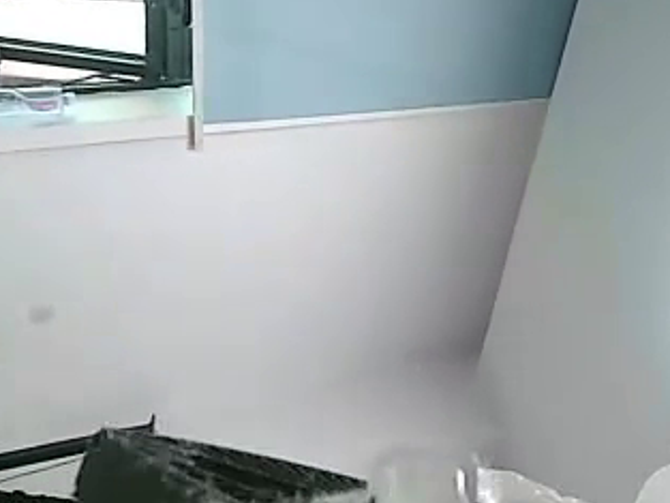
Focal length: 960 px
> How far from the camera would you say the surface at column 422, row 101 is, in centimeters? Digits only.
266.7
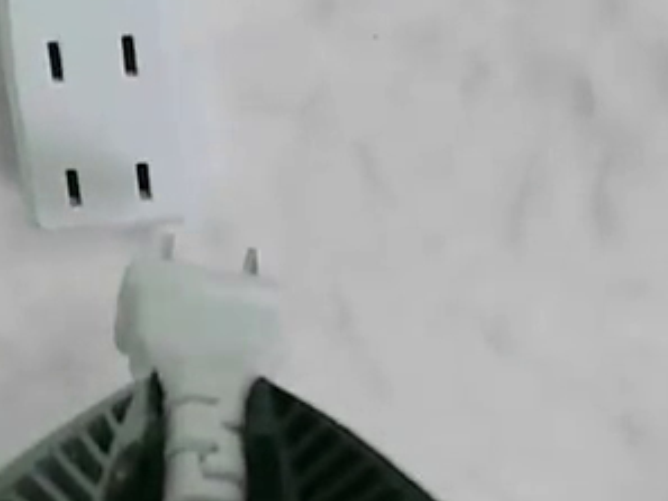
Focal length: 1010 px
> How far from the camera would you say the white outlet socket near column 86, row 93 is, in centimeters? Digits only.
18.2
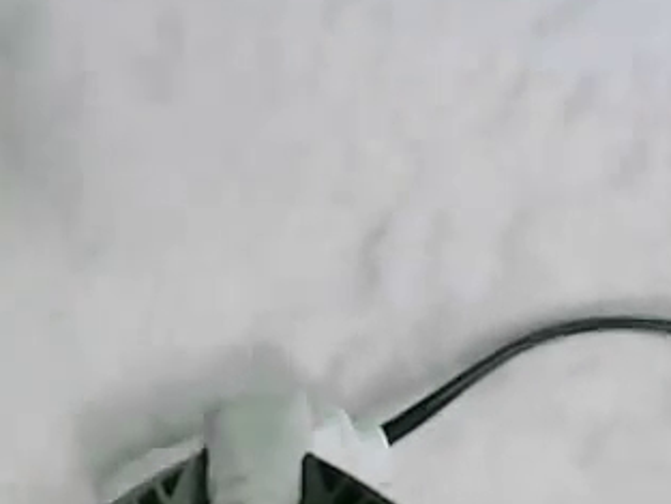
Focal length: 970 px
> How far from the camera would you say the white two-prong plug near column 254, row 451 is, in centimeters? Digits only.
12.4
